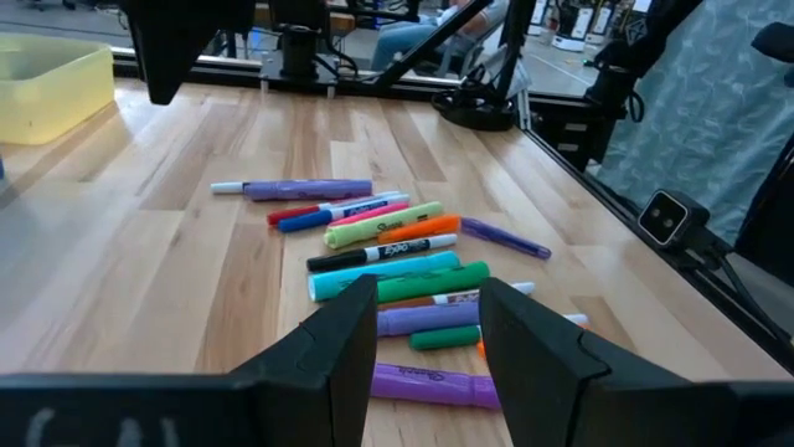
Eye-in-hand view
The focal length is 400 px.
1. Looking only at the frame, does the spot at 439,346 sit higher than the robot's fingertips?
No.
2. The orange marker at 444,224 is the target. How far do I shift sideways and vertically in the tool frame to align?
The sideways and vertical offset from the gripper's axis to the orange marker at 444,224 is 1.3 in to the right and 2.9 in down.
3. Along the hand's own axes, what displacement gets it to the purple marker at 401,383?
I'd say 0.4 in to the left, 4.2 in down and 3.5 in forward.
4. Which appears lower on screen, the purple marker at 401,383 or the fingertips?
In the picture, the purple marker at 401,383 appears lower than the fingertips.
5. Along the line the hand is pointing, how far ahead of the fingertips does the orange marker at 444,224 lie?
Looks like 10.5 in.
